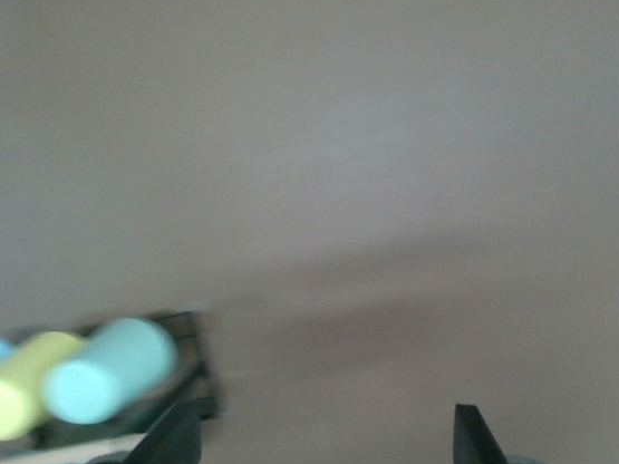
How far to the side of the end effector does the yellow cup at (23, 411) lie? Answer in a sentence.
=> Measured sideways from the fingers, the position of the yellow cup at (23, 411) is 27.1 centimetres left.
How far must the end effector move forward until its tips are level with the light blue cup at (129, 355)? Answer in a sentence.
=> The axial distance from the jaws to the light blue cup at (129, 355) is 22.5 centimetres.
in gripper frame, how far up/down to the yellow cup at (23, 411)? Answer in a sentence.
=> For the arm to point straight at the yellow cup at (23, 411), its up/down shift in the tool frame is 9.4 centimetres down.
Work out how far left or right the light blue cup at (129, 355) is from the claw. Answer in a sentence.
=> Measured left/right from the fingertips, the light blue cup at (129, 355) sits 19.7 centimetres left.
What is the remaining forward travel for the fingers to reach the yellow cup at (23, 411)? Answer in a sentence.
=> Along the tool axis, the yellow cup at (23, 411) sits beyond the tool tip by 19.1 centimetres.
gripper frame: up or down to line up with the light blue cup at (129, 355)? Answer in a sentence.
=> In the tool frame, pointing straight at the light blue cup at (129, 355) requires the gripper to move down.
